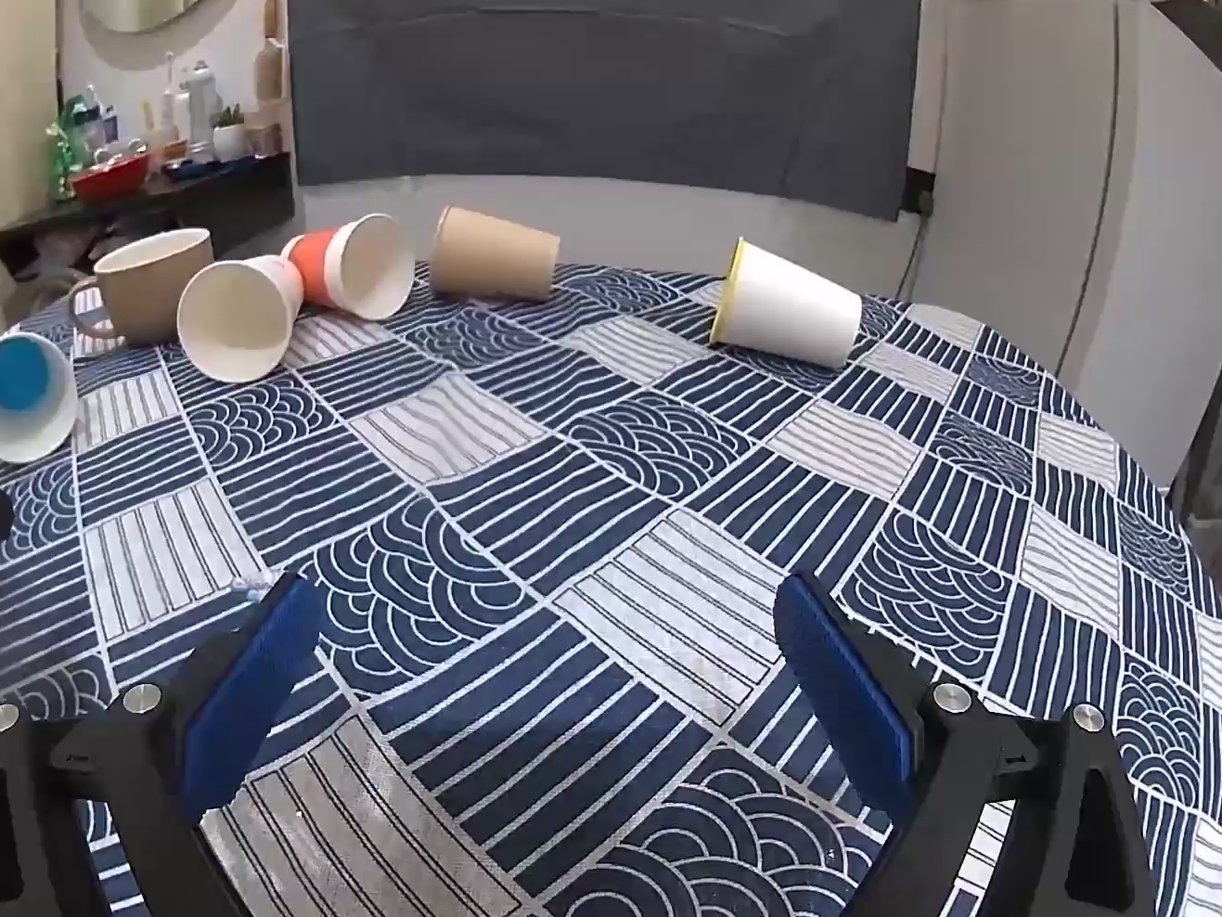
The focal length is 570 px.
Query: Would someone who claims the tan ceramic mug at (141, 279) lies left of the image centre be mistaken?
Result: no
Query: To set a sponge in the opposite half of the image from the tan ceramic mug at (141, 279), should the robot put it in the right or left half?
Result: right
